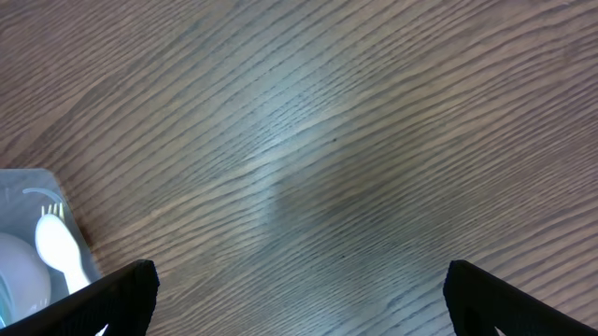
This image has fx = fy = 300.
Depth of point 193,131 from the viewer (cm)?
25.6 cm
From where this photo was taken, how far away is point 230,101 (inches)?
9.9 in
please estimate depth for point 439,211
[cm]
24.7 cm
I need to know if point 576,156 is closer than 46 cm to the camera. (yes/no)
yes
